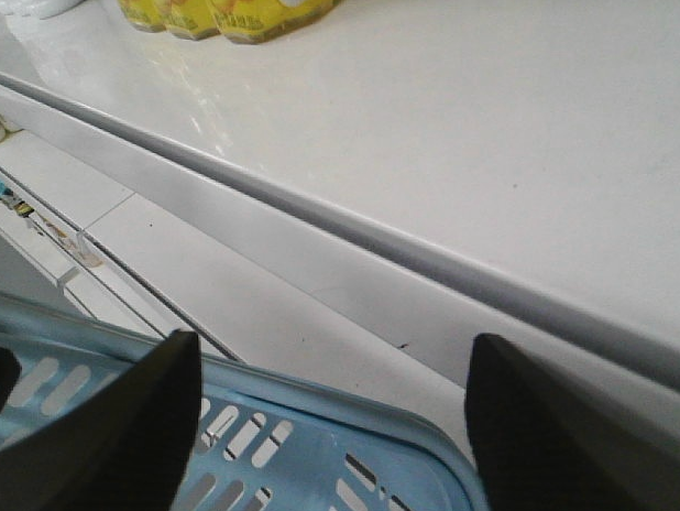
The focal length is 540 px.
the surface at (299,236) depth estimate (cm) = 18
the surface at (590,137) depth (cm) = 16
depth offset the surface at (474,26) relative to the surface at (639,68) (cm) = 6
